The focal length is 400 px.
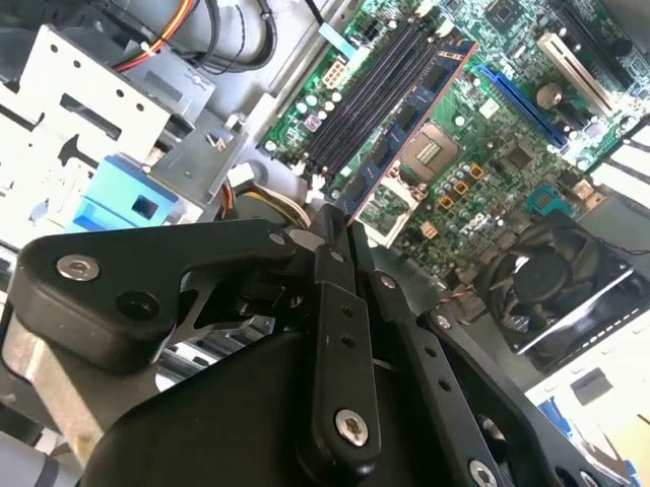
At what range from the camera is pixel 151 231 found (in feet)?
0.28

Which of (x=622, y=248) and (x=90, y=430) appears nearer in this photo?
(x=90, y=430)

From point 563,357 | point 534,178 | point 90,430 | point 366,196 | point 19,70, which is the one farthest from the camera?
point 534,178

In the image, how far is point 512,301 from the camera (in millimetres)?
310

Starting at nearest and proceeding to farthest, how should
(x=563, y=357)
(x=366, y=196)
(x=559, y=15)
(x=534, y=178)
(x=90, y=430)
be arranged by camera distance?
1. (x=90, y=430)
2. (x=366, y=196)
3. (x=563, y=357)
4. (x=559, y=15)
5. (x=534, y=178)

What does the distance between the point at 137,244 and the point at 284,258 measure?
37 mm

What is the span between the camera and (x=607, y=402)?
0.32 meters

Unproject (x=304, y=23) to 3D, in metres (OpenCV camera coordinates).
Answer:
(-0.016, -0.172, 0.313)

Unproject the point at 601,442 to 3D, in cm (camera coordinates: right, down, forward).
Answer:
(27.6, 19.9, 39.5)

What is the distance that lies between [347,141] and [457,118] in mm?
93

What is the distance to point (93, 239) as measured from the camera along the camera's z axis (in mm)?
76

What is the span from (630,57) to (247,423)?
0.40 m

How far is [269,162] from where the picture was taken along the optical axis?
1.187 ft

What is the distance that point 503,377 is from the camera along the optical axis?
0.329ft

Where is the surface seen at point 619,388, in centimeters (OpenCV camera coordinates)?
(23.7, 11.7, 31.9)

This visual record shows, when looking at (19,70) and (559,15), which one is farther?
(559,15)

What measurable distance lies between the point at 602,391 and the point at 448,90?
27.5 cm

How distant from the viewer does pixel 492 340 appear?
0.33 metres

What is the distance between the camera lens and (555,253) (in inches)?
11.88

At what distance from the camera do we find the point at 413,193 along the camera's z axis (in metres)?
0.36

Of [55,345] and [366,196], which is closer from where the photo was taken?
[55,345]

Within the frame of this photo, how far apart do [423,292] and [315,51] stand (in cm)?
25.2
